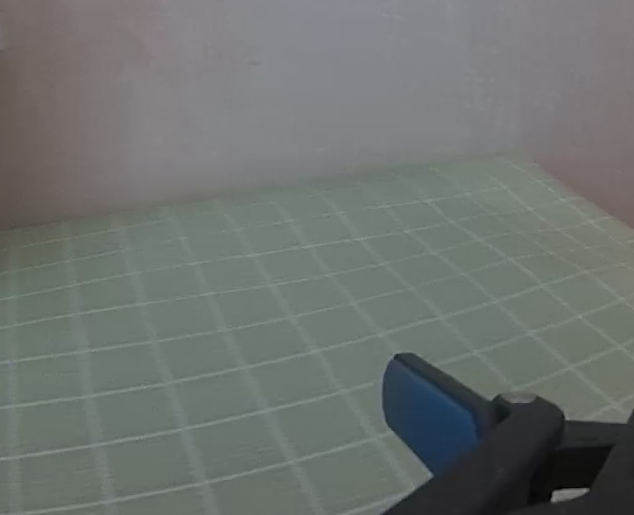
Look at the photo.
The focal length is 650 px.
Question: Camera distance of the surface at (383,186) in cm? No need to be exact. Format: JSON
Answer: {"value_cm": 50}

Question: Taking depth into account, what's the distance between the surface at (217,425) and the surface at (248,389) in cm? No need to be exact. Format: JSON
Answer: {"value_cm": 3}

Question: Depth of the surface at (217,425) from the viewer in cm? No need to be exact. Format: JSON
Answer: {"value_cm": 27}

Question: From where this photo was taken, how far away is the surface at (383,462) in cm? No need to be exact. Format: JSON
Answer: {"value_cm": 26}

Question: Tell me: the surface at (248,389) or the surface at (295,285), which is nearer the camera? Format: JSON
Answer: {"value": "surface at (248,389)"}

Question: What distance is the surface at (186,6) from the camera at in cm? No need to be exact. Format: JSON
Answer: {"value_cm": 44}

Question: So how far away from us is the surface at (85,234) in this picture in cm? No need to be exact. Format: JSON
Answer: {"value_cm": 42}

